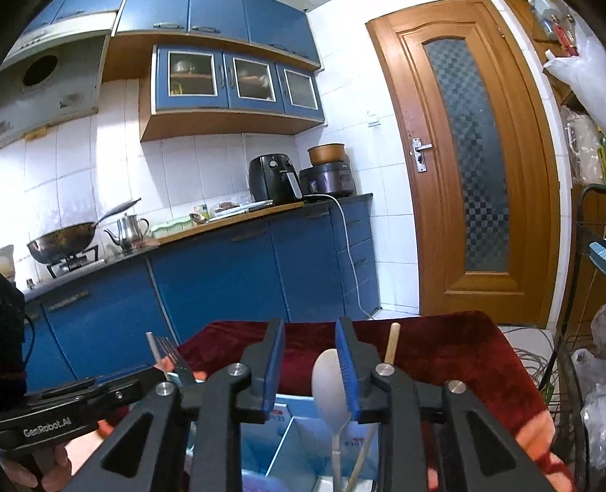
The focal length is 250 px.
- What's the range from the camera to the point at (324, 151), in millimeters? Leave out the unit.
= 1326
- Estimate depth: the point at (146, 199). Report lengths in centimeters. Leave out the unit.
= 100
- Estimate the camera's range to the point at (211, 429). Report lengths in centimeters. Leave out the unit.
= 5
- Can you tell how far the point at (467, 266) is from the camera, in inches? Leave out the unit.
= 42
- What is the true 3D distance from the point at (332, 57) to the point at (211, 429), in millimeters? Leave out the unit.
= 1827
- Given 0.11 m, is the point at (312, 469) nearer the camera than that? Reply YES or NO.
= NO
